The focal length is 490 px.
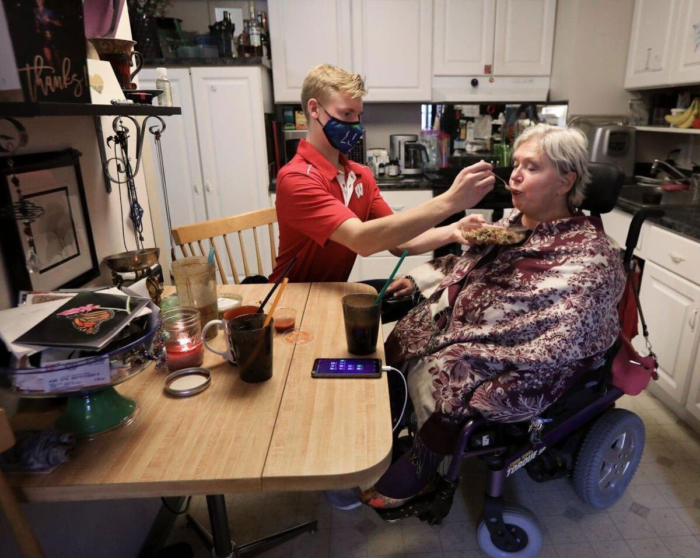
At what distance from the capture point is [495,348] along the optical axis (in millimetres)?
1340

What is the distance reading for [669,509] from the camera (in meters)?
1.65

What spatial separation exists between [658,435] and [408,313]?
122cm

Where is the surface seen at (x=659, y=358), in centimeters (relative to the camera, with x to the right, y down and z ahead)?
(138, 36, 216)

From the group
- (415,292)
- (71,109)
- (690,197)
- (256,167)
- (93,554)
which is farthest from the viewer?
(256,167)

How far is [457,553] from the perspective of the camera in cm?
151

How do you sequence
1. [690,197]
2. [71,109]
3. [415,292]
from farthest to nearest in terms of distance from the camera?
1. [690,197]
2. [415,292]
3. [71,109]

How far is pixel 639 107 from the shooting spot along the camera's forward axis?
10.1 ft

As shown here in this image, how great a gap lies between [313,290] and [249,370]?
55cm

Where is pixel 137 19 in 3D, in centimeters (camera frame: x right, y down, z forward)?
(-126, -154, 288)

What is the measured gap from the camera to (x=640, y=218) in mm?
1447

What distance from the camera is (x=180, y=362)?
1.07m

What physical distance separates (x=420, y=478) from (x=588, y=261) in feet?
2.51

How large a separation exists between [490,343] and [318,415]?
2.18 feet

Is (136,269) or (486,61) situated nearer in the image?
(136,269)

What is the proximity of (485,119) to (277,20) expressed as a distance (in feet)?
5.17

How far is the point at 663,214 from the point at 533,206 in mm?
373

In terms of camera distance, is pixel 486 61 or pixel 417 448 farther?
pixel 486 61

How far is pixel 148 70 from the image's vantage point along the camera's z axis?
2957 mm

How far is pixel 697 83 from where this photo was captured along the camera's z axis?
2424 millimetres

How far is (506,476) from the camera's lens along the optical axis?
4.58ft

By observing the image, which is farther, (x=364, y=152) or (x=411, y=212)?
(x=364, y=152)

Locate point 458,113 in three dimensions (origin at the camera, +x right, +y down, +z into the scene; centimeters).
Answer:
(79, -120, 354)
